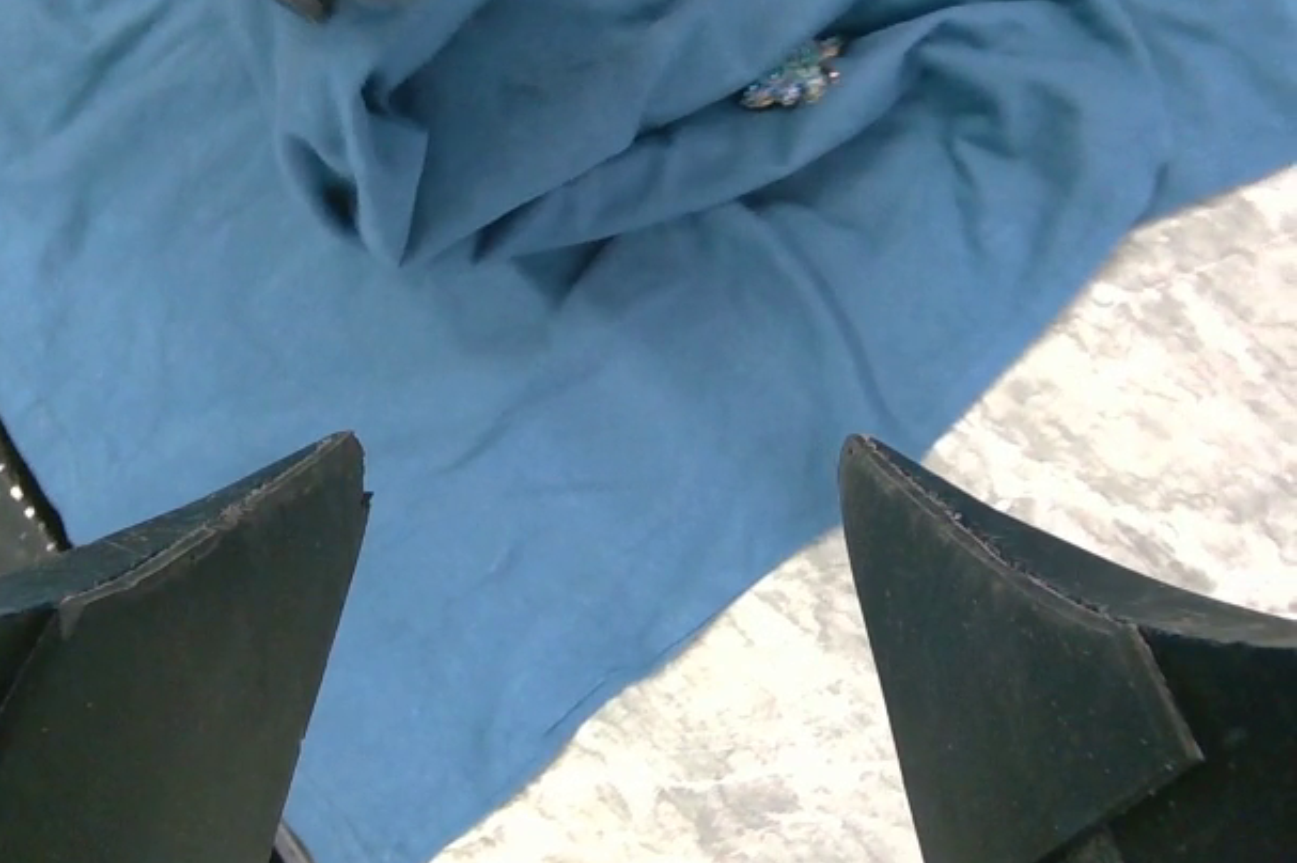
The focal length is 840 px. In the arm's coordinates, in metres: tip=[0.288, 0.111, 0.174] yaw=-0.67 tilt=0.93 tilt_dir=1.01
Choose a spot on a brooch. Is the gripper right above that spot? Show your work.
Brooch: pixel (800, 80)
Where the gripper would land: (682, 421)
Offset right in the picture ≈ 0.042 m
Offset up in the picture ≈ 0.116 m
Picture right, in the arm's axes = (cos(yaw), sin(yaw)) = (cos(-0.67), sin(-0.67)) = (0.784, -0.621)
Picture up, in the arm's axes = (-sin(yaw), cos(yaw)) = (0.621, 0.784)
Move = offset right * picture right + offset up * picture up = 0.042 * (0.784, -0.621) + 0.116 * (0.621, 0.784) = (0.105, 0.065) m
New position = tip + move = (0.288, 0.111) + (0.105, 0.065) = (0.393, 0.176) m
Length of the move = sqrt(0.105^2 + 0.065^2) = 0.123 m
Lined up (within 0.02 m)? 0.123 >= 0.02, so no
